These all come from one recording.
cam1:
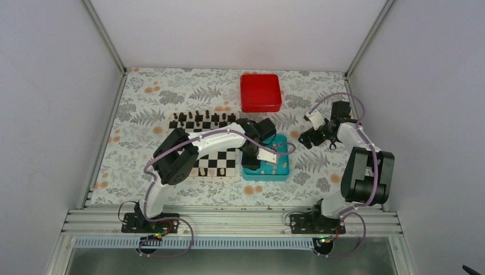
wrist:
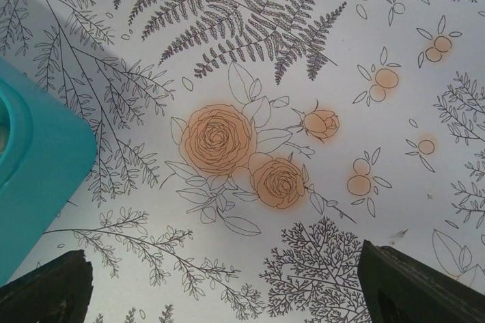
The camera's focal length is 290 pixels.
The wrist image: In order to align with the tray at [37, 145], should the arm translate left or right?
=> left
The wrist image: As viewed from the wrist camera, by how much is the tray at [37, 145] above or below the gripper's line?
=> up: 2.9 centimetres
